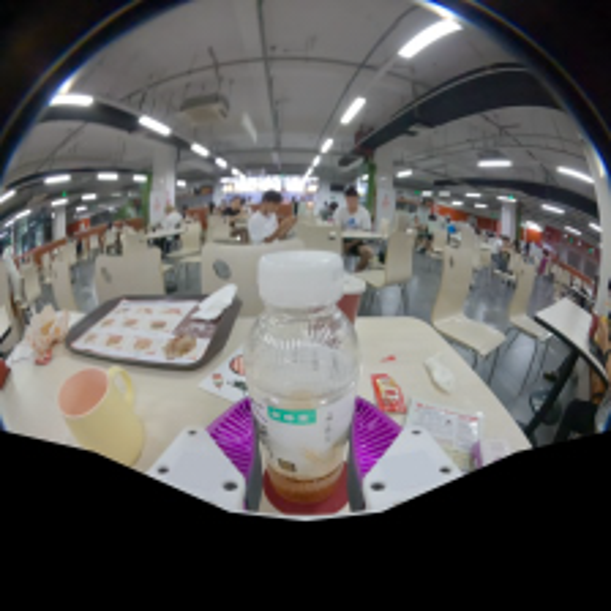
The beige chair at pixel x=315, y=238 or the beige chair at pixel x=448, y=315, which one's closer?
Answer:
It's the beige chair at pixel x=448, y=315.
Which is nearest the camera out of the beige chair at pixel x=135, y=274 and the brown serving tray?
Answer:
Looks like the brown serving tray.
